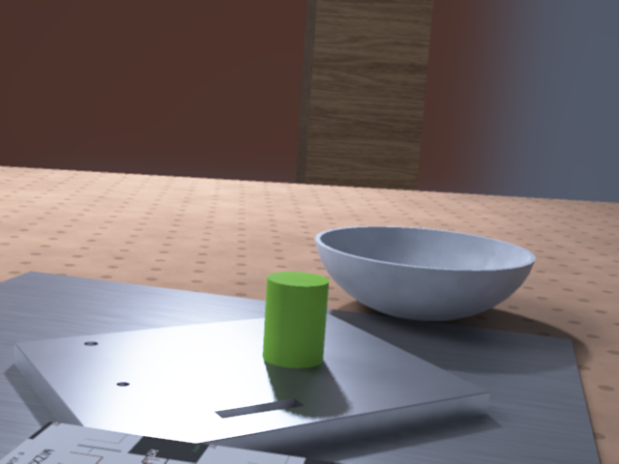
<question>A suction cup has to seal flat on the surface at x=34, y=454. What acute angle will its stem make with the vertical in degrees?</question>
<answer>0 deg</answer>
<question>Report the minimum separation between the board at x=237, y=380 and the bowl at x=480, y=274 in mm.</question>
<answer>29 mm</answer>
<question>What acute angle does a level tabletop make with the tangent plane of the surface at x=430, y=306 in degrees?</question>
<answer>44 deg</answer>
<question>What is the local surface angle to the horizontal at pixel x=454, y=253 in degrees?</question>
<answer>62 deg</answer>
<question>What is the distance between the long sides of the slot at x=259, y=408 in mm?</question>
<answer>9 mm</answer>
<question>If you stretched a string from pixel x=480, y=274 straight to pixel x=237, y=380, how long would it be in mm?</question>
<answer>178 mm</answer>
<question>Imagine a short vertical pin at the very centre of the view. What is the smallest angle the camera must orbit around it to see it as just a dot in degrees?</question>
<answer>80 deg</answer>
